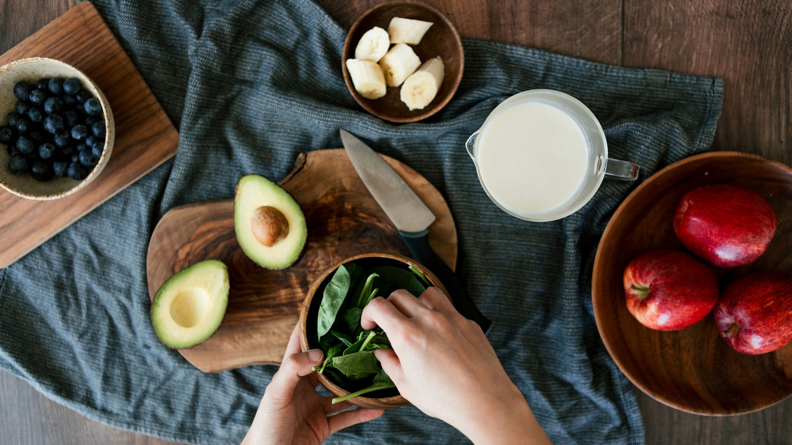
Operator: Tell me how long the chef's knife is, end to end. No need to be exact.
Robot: ~233 millimeters
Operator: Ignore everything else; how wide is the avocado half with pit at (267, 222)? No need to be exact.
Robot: ~63 millimeters
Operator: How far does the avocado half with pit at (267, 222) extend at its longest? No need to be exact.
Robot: ~91 millimeters
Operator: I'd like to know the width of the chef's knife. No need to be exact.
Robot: ~33 millimeters
